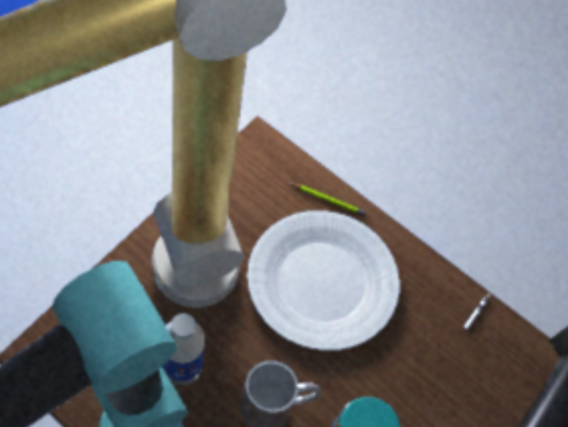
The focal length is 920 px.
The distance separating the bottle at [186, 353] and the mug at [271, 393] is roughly 0.17 metres.
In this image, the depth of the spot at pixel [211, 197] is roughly 1.09 metres.
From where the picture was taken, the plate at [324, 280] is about 1.36 metres away.
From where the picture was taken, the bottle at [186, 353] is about 1.16 metres away.
